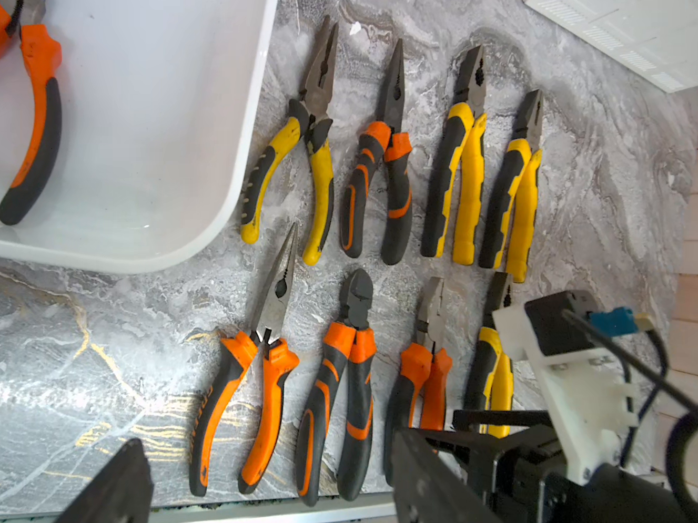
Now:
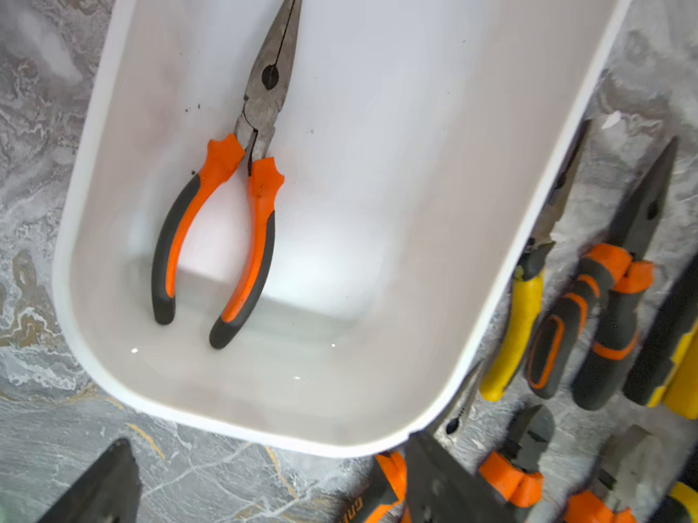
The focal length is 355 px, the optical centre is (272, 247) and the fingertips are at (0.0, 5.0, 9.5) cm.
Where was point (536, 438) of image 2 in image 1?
[360, 297]
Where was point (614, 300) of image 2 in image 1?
[390, 170]
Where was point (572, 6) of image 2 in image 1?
out of view
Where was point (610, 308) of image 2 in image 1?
[390, 180]
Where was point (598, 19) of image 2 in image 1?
out of view
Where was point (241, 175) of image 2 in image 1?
[14, 45]
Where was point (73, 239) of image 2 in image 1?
out of view
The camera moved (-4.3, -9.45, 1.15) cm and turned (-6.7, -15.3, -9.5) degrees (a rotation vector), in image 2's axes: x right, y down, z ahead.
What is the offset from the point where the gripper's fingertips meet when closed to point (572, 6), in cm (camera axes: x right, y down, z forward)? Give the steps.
In image 1: out of view, so can't triangulate
Depth: about 13.8 cm
Right of the camera: about 11.7 cm
Down from the camera: about -8.9 cm
Offset = (right, down, depth) - fingertips = (11.7, -8.9, 13.8) - (0.0, 5.0, 9.5) = (11.7, -13.9, 4.3) cm
Between the fingers? no
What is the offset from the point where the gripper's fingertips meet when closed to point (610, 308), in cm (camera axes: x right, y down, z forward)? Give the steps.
In image 1: (390, 180)
Lens distortion: small
Without the rotation = (390, 180) rotated by (6.7, 15.3, 9.5) degrees = (530, 156)
Parallax in y = 156 - 308 = -152 px
Pixels from centre = 156 - 247 = -91 px
Depth = (focal length * move down - pixels from centre * move ahead) / parallax = (355 * (-9.45) - (-91) * 1.15) / (-152) = (-3354.75 - (-104.65)) / (-152) = -3250.1 / (-152) = 21.4 cm
Right of the camera: about 20.5 cm
Down from the camera: about 3.4 cm
Offset = (right, down, depth) - fingertips = (20.5, 3.4, 21.4) - (0.0, 5.0, 9.5) = (20.5, -1.6, 11.9) cm
Between the fingers? no
